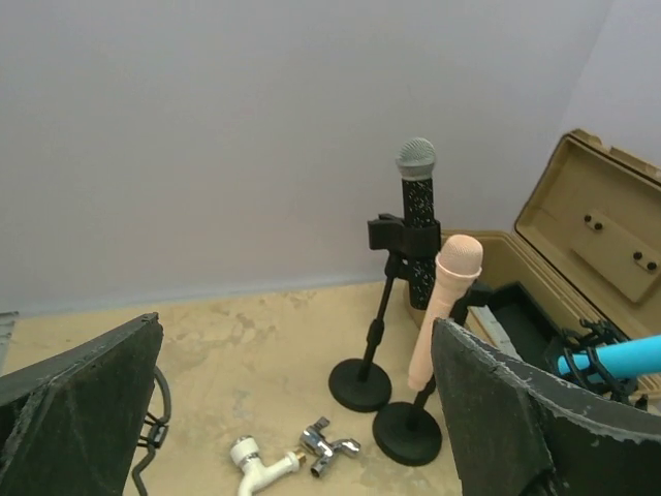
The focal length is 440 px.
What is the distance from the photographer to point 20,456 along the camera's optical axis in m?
0.07

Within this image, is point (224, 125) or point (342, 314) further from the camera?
point (342, 314)

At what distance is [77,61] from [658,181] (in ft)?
2.91

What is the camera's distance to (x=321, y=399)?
73.6cm

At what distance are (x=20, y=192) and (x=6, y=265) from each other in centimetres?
14.5

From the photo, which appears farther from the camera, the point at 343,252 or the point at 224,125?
the point at 343,252

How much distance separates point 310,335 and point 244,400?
0.647ft

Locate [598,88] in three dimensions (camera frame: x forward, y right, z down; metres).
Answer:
(0.914, 0.548, -0.326)

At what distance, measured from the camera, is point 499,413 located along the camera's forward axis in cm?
9.2

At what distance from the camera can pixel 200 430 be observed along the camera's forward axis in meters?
0.65

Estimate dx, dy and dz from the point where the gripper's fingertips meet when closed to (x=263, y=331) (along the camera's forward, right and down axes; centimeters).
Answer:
(69.8, -11.7, 13.4)

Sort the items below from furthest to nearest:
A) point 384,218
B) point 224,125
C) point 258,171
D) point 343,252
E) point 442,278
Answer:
1. point 343,252
2. point 258,171
3. point 224,125
4. point 384,218
5. point 442,278

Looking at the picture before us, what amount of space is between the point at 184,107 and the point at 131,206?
0.20 m

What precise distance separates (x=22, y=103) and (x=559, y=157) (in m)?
0.93

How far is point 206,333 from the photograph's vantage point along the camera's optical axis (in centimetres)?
81.7

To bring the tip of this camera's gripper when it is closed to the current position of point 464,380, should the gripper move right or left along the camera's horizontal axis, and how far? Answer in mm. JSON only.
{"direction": "right", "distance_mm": 45}

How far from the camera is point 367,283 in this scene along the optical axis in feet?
3.40

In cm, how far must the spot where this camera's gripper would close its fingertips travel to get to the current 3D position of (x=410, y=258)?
48.0

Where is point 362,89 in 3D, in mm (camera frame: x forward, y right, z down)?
(801, 56, -285)

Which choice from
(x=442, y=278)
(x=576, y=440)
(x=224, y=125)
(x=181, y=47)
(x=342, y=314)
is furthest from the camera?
(x=342, y=314)

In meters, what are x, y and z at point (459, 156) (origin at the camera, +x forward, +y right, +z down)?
(0.967, 0.277, -0.197)

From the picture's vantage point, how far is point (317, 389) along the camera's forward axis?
0.75 m

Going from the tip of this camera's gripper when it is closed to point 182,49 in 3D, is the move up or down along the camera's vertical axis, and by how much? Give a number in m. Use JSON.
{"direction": "up", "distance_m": 0.325}

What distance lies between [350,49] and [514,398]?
0.76 metres

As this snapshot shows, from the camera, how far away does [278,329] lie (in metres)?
0.86

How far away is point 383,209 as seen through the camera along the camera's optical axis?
97.3 centimetres

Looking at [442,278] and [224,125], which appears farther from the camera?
[224,125]
